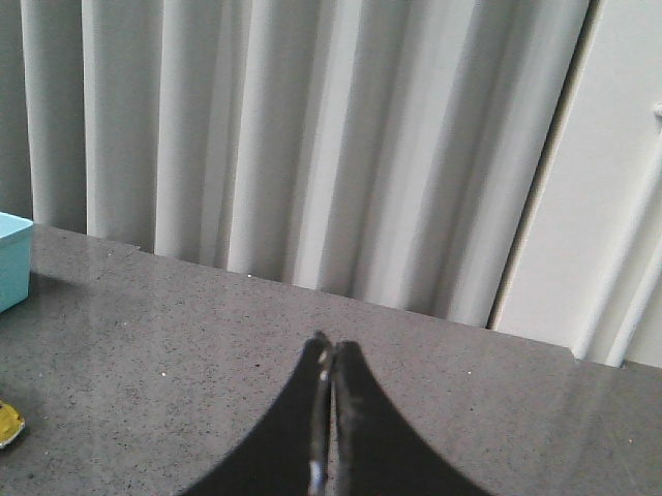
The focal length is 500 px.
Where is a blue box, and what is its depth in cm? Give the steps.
Location: (14, 227)
Edge pixels: (16, 217), (16, 303)
Apparent span = 303 − 217 = 86 px
Real span ≈ 10.5 cm
Depth = focal length × real span / apparent span = 500 × 10.5 / 86 = 61.0 cm
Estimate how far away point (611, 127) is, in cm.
62.2
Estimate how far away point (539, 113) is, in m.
0.639
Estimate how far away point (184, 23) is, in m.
0.680
